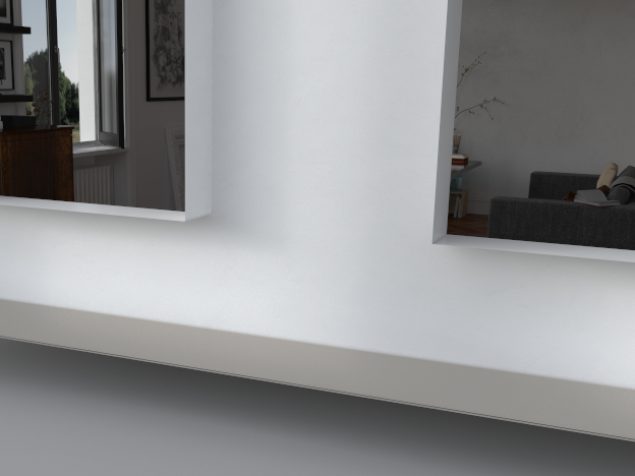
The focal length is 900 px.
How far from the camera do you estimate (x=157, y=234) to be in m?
5.01

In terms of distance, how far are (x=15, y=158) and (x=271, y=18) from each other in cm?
257

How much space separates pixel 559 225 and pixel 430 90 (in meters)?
3.53

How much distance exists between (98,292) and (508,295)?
2.35 meters

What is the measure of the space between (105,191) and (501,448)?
5.10 metres

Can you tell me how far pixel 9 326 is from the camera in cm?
549

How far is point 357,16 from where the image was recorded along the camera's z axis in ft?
14.5

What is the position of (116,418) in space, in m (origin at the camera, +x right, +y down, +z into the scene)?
(-1.20, 1.08, 5.28)

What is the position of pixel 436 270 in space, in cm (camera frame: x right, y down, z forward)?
(58, 16, 449)

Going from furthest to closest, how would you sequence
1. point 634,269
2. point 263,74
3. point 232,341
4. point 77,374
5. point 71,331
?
point 77,374
point 71,331
point 232,341
point 263,74
point 634,269

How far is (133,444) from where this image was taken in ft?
16.1

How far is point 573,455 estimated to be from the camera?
16.5 feet

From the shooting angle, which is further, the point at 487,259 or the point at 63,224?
the point at 63,224

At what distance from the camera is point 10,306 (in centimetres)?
546

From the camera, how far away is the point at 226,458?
4.79 metres

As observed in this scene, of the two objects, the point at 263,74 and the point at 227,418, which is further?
the point at 227,418

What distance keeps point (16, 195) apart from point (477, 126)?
21.1ft

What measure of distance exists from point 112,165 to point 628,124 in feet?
19.1

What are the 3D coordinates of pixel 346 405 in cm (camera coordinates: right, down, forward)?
(18, 106, 567)

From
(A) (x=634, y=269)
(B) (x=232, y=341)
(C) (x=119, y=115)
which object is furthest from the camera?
(C) (x=119, y=115)

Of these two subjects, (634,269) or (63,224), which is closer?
(634,269)

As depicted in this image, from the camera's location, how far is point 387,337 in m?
4.63

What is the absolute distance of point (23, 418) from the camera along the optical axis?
5.22m
